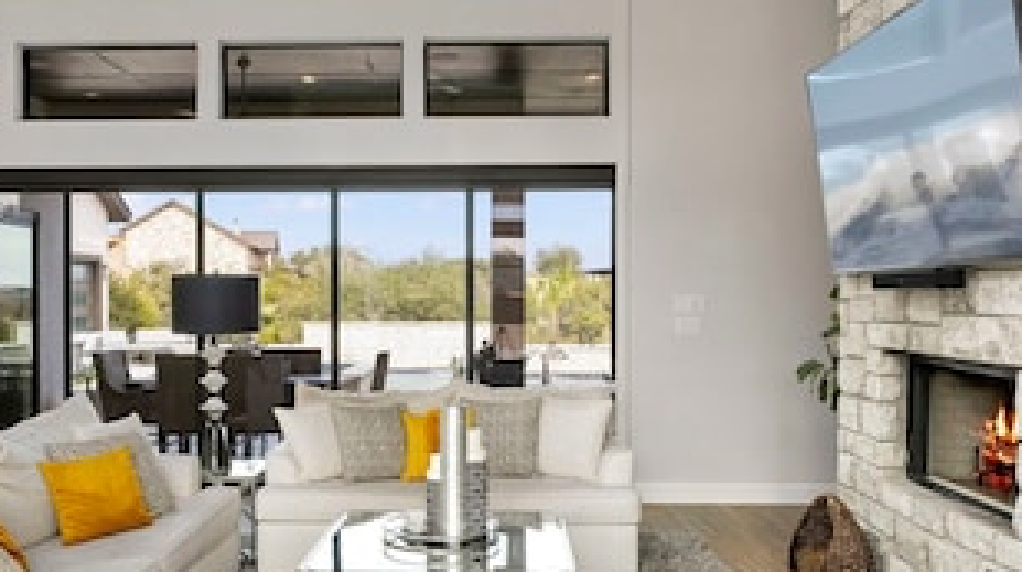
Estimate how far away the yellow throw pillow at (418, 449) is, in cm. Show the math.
Endpoints: (421, 409), (420, 481)
Real size ≈ 36.2 cm
Size in pixels = √((421 - 420)² + (481 - 409)²) = 72 px
Focal length ≈ 1000 px
Depth = focal length · real size / size in pixels = 1000 · 36.2 / 72 = 502.8 cm
